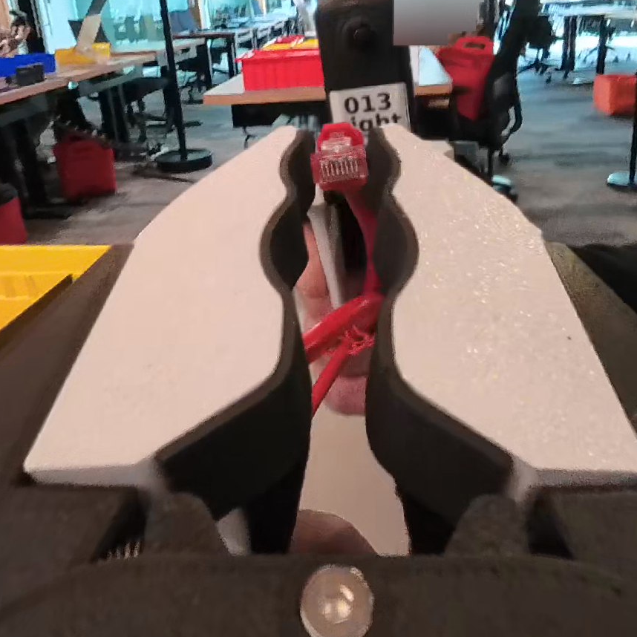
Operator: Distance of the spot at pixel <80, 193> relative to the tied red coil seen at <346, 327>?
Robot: 367.3 cm
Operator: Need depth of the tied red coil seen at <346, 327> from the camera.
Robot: 17.9 cm
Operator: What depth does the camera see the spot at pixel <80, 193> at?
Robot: 348.7 cm
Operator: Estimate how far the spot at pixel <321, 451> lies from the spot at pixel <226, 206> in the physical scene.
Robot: 38.0 cm
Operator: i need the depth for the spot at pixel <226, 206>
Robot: 10.0 cm
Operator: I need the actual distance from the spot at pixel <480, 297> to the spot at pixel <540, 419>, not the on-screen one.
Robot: 2.0 cm
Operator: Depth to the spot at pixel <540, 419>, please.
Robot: 7.1 cm
